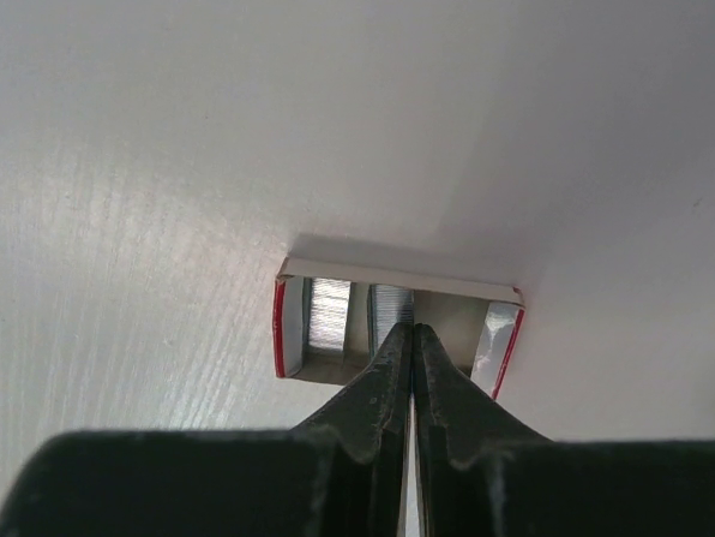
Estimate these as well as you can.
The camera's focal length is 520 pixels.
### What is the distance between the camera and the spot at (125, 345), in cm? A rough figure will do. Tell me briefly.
The depth of the spot at (125, 345) is 17 cm.

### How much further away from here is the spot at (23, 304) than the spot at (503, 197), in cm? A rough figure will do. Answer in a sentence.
The distance from the camera to the spot at (23, 304) minus the distance to the spot at (503, 197) comes out to 4 cm.

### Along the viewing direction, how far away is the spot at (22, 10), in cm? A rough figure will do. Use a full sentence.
The spot at (22, 10) has a depth from the camera of 12 cm.

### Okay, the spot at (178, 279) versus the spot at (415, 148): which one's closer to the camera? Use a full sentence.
Between the spot at (178, 279) and the spot at (415, 148), the lens is nearest to the spot at (415, 148).

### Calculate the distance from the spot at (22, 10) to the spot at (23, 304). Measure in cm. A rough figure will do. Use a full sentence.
From the spot at (22, 10) to the spot at (23, 304) it is 9 cm.

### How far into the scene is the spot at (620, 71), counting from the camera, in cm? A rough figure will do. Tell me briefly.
The spot at (620, 71) sits 11 cm from the camera.

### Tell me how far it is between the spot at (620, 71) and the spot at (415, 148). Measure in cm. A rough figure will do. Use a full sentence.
A string stretched from the spot at (620, 71) to the spot at (415, 148) would measure 5 cm.

